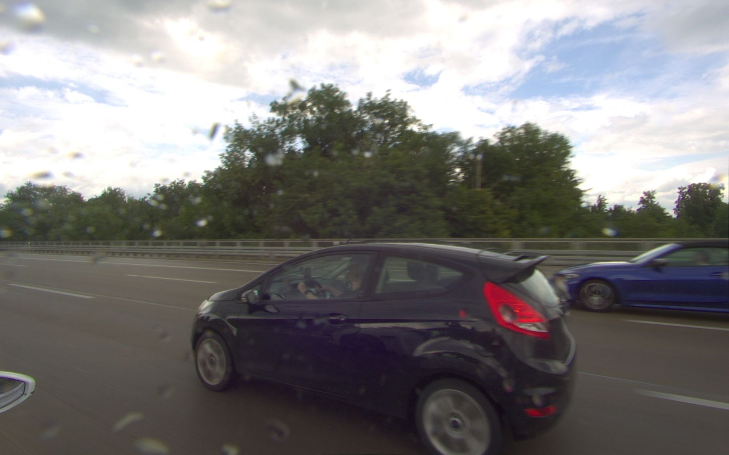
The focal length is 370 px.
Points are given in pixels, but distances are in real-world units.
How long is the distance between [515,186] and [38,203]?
3293 inches

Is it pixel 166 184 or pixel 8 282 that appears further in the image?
pixel 166 184

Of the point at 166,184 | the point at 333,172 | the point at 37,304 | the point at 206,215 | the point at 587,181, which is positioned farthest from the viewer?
the point at 166,184

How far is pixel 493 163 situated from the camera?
112 ft

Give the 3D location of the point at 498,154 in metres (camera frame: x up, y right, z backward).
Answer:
(7.02, 12.24, -34.13)

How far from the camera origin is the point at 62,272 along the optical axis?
17.4 meters

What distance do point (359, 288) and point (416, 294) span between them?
932 mm

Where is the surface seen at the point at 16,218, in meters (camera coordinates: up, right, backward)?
(2.82, -64.12, -68.69)

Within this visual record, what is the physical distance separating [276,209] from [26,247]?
1585 inches

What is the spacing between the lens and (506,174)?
113ft

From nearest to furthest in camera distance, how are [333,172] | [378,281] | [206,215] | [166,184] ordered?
[378,281] < [333,172] < [206,215] < [166,184]

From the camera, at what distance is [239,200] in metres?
44.3

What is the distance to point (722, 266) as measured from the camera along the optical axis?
7641mm

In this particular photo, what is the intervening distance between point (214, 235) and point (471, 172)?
78.5 ft

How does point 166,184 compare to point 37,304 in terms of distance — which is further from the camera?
point 166,184

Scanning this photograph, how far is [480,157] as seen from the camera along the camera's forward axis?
36.6 metres

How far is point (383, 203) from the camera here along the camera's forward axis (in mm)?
26390

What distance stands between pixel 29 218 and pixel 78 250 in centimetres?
4241

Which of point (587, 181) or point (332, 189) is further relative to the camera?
point (587, 181)

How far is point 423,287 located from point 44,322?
23.4 feet

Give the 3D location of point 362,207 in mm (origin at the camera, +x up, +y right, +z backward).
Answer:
(2001, -196, -28363)

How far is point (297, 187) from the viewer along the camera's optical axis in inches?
1076

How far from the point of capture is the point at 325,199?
28.7 m
